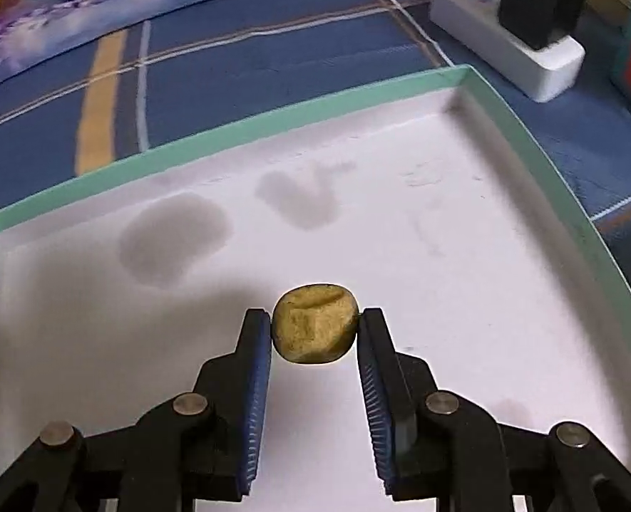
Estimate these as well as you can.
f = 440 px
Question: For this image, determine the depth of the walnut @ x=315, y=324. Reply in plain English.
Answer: The walnut @ x=315, y=324 sits 4.6 inches from the camera.

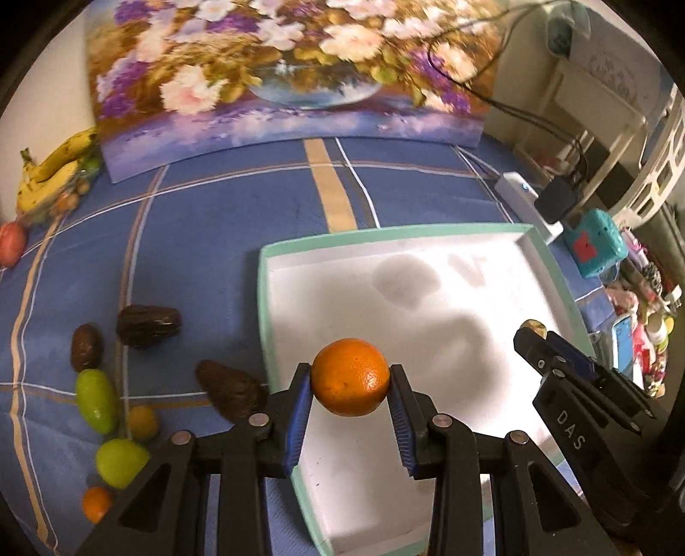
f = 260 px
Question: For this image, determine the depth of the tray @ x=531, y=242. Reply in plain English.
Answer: The tray @ x=531, y=242 sits 9.5 inches from the camera.

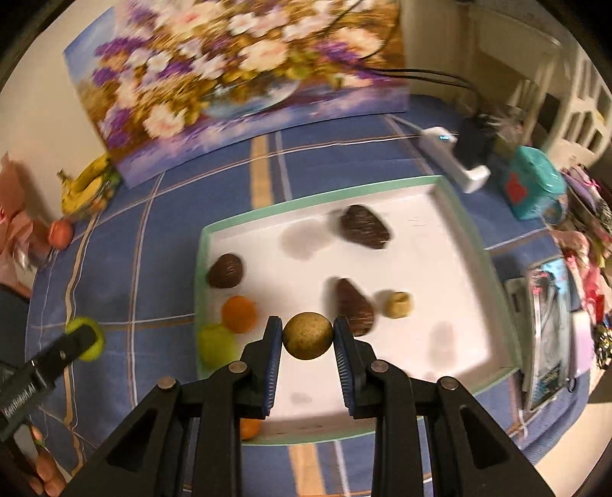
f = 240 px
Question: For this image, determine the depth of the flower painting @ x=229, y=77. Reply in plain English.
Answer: The flower painting @ x=229, y=77 sits 10.6 inches from the camera.

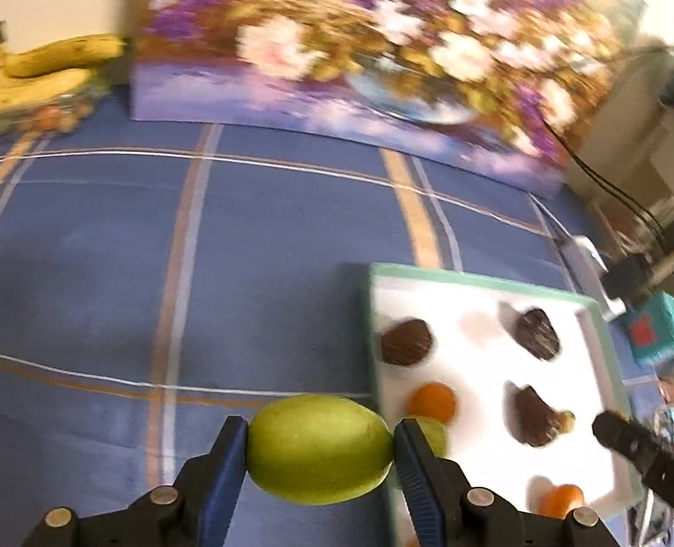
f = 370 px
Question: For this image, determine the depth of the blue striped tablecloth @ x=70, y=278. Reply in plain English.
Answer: The blue striped tablecloth @ x=70, y=278 sits 8.7 inches from the camera.

